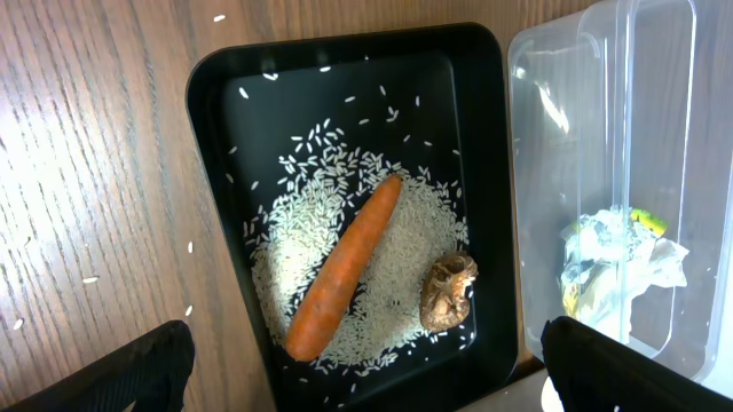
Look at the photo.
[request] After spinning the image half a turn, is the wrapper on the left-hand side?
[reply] yes
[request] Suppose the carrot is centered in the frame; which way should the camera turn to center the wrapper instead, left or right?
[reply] right
